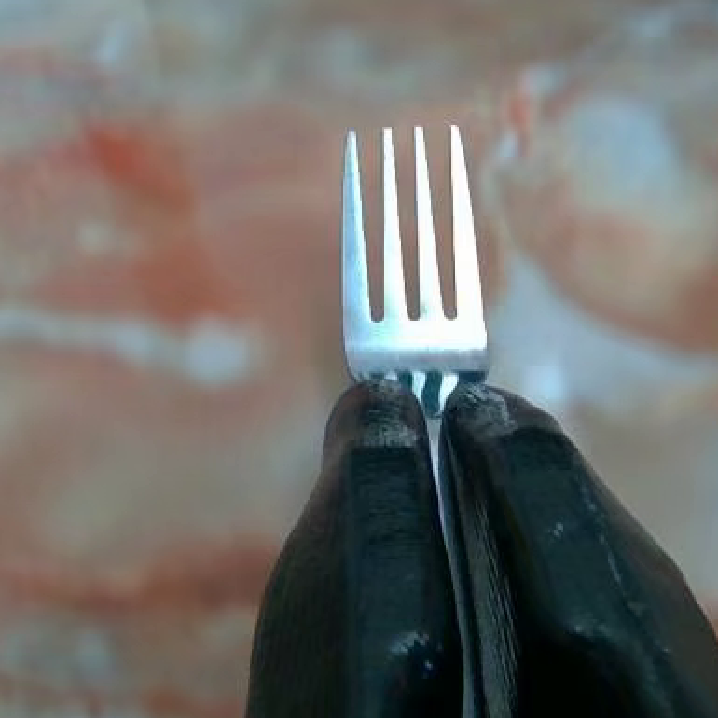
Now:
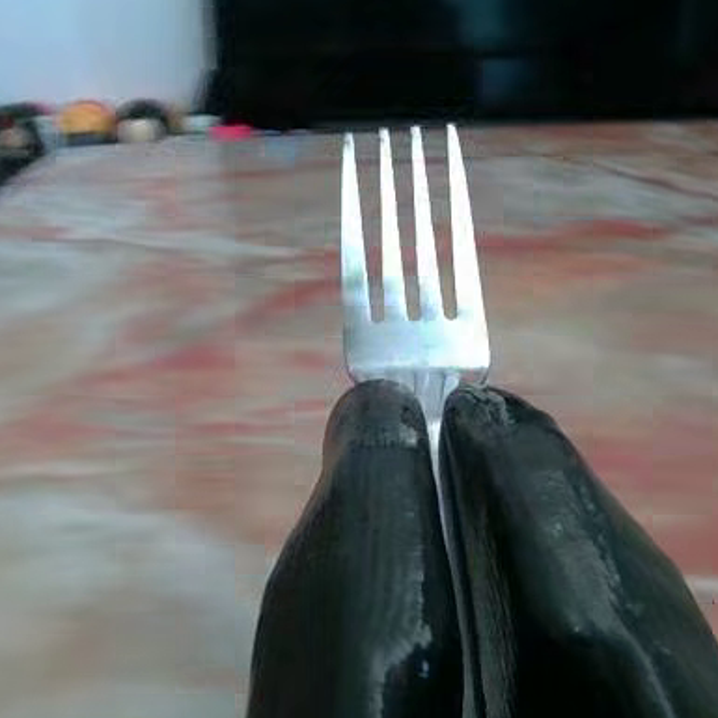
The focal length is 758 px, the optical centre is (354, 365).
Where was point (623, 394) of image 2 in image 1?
[203, 58]
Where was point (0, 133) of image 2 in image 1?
out of view
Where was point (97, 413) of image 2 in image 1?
out of view
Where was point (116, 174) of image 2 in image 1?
out of view
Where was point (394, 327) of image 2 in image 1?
moved
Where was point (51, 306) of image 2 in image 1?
out of view
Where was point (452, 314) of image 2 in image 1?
moved
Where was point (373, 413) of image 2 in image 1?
on the gripper
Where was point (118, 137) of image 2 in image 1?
out of view
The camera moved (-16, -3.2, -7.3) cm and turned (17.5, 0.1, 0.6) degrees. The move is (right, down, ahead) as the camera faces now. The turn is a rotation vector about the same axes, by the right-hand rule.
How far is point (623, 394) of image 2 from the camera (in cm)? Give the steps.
Same point in image 1: (203, 58)
Lens distortion: small
With the camera's turn undone = (203, 58) rotated by (-17.5, -0.1, -0.6) degrees = (210, 306)
Shift in x = 210 - 623 = -413 px
Pixels from centre = 210 - 354 = -144 px
Depth = (focal length * move right - pixels from centre * move ahead) / shift = (758 * (-16) - (-144) * (-7.3)) / (-413) = (-12128 - 1051.2) / (-413) = -13179.2 / (-413) = 31.9 cm
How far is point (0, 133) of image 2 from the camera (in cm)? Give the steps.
Same point in image 1: out of view, so can't triangulate
Depth by eye: about 135.4 cm
